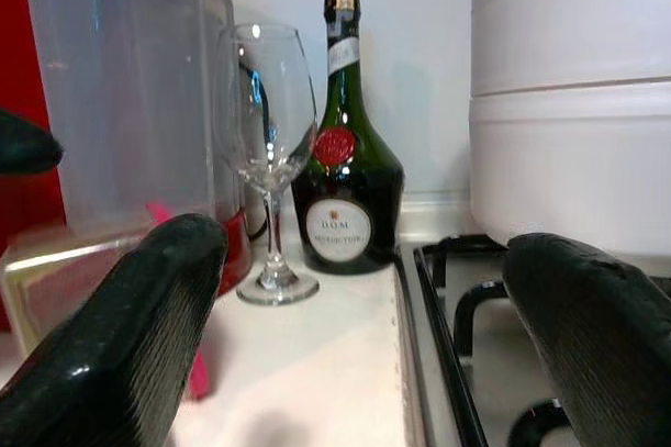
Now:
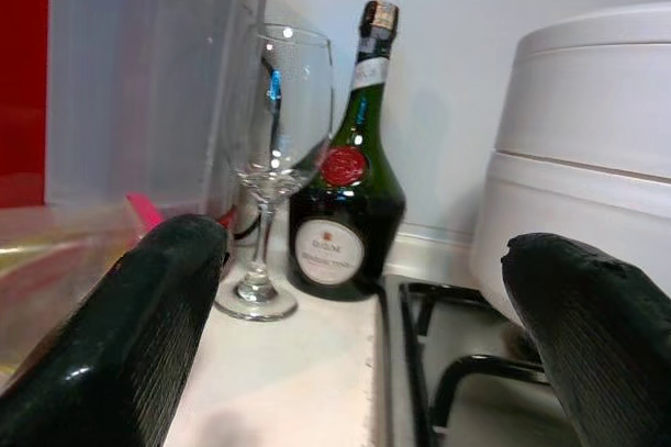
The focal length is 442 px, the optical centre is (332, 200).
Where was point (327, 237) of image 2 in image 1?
[334, 216]
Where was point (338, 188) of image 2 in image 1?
[335, 168]
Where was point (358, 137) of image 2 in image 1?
[344, 117]
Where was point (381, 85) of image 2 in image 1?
[356, 63]
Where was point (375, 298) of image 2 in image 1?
[391, 265]
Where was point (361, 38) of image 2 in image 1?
[328, 24]
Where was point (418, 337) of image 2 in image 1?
[436, 290]
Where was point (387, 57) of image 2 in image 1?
[355, 36]
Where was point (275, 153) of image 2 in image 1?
[268, 146]
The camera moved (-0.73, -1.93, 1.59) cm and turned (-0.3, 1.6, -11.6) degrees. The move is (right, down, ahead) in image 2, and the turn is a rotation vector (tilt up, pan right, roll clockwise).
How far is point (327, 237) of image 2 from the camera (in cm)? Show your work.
Same point in image 1: (334, 216)
Lens distortion: small
Corrected for the turn = (334, 216) rotated by (0.3, -1.6, 11.6) degrees = (319, 213)
Shift in y = 213 - 237 = -24 px
Pixels from centre = 213 - 200 = 13 px
Depth = (focal length · move down - pixels from centre · move ahead) / shift = (442 · (-1.93) - 13 · 1.59) / (-24) = (-853.06 - 20.67) / (-24) = -873.73 / (-24) = 36.4 cm
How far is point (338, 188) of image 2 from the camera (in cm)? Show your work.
Same point in image 1: (335, 168)
Lens distortion: small
Corrected for the turn = (335, 168) rotated by (0.3, -1.6, 11.6) degrees = (329, 166)
Shift in y = 166 - 188 = -22 px
Pixels from centre = 166 - 200 = -34 px
Depth = (focal length · move down - pixels from centre · move ahead) / shift = (442 · (-1.93) - (-34) · 1.59) / (-22) = (-853.06 - (-54.06)) / (-22) = -799 / (-22) = 36.3 cm
